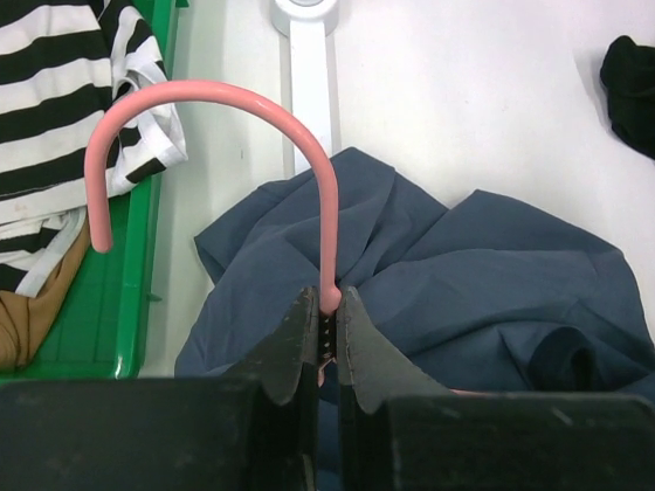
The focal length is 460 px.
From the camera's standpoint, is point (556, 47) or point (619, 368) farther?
point (556, 47)

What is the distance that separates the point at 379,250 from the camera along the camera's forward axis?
29.2cm

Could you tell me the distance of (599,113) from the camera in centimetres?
38.0

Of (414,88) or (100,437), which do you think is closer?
(100,437)

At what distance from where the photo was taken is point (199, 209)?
0.34 metres

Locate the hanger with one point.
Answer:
(238, 95)

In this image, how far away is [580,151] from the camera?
0.37 meters

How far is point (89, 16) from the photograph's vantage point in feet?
1.02

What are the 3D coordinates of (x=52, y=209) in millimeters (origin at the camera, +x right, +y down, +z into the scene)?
(-187, -24, 306)

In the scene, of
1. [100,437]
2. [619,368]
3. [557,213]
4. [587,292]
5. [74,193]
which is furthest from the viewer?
[557,213]

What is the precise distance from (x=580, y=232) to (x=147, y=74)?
0.31 meters

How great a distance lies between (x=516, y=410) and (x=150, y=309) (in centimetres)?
32.2

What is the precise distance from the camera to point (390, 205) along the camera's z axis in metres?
0.31

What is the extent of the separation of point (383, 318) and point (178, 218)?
0.563 ft

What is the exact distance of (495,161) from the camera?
0.36 meters

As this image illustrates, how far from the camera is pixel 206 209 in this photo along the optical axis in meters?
0.34

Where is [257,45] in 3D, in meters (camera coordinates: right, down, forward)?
(-0.059, -0.170, 0.383)

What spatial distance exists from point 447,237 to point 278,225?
0.12 metres
